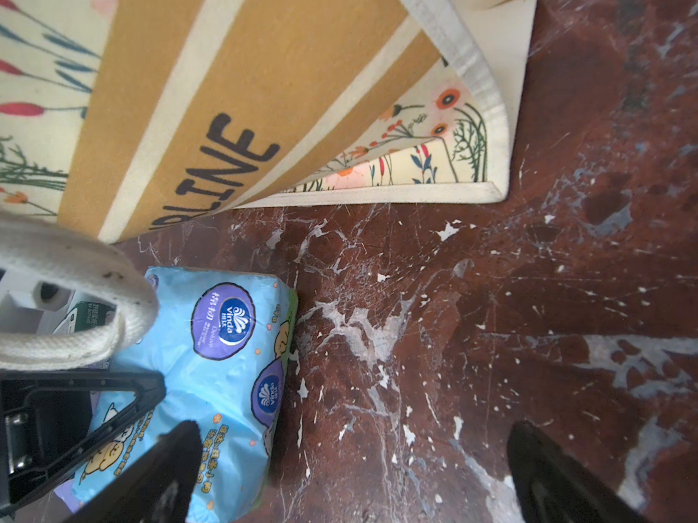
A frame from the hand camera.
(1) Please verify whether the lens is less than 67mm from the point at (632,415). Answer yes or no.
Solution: No
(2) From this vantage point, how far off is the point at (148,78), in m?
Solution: 0.103m
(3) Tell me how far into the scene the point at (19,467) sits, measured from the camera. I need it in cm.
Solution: 16.7cm
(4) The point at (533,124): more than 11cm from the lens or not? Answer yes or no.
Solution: Yes
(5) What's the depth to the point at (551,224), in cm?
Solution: 15.7cm
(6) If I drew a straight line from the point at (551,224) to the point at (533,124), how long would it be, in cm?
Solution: 5.7cm
